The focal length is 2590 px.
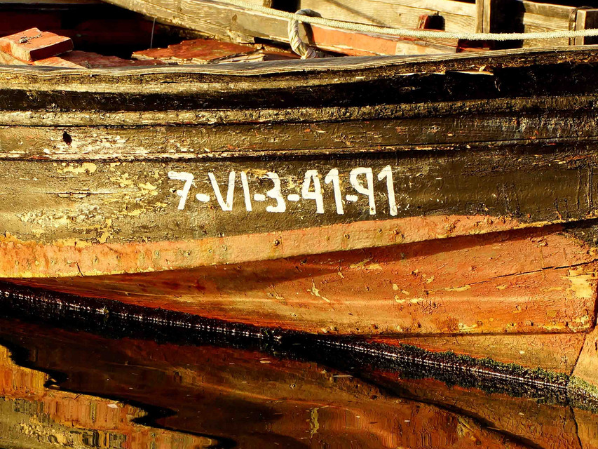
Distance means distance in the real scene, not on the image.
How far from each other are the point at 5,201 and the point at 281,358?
1.41 meters

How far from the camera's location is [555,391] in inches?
414

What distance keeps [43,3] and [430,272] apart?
5469mm

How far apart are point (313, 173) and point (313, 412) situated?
97 centimetres

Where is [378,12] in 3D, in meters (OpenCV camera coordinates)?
(0.41, -1.09, 13.35)

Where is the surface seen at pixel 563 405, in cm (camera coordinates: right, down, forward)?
(106, 72, 1039)

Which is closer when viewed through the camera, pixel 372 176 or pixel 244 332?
pixel 372 176

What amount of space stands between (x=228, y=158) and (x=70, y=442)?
1.31m

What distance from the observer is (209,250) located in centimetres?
1071

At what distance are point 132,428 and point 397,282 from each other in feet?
4.13

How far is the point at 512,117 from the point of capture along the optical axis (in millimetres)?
9560

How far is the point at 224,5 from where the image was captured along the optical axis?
13.9 meters

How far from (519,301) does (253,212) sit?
3.70 ft

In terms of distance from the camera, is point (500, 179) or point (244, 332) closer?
point (500, 179)

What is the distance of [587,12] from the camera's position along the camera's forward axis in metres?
11.2

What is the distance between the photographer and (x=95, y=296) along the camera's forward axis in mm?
12125

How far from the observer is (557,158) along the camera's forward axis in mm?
9595

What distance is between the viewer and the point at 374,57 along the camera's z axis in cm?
965

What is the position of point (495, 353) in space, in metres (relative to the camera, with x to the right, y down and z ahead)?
(0.81, 0.53, 10.63)

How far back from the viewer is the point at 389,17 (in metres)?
13.2
